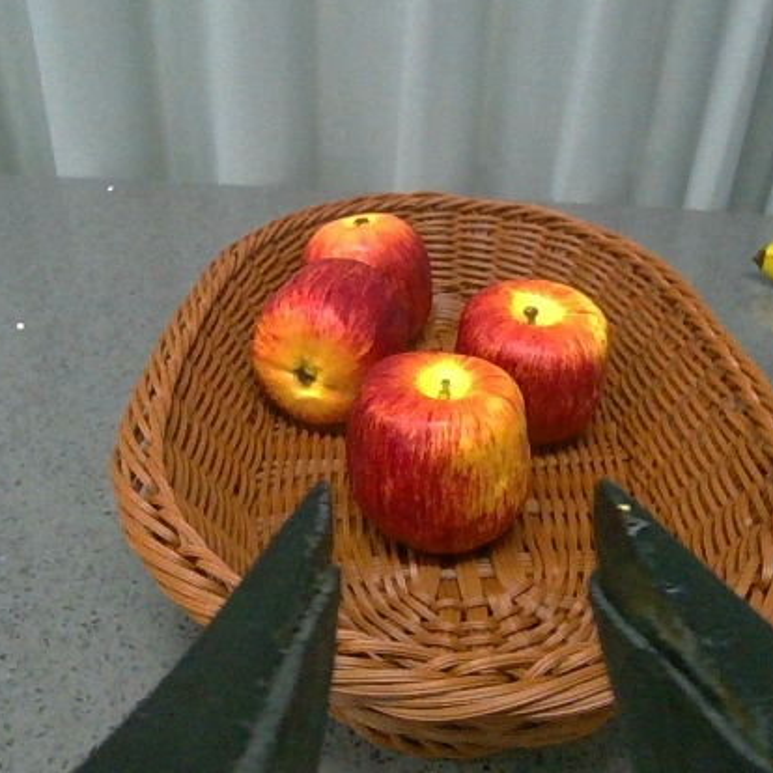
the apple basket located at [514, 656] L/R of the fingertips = right
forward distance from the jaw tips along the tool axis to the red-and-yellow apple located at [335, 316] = 19.4 cm
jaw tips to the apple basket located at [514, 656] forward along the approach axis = 3.7 cm
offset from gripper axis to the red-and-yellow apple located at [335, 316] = 2.8 cm to the left, then 7.8 cm down
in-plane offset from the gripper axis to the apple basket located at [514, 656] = 2.2 cm to the right, then 8.4 cm down
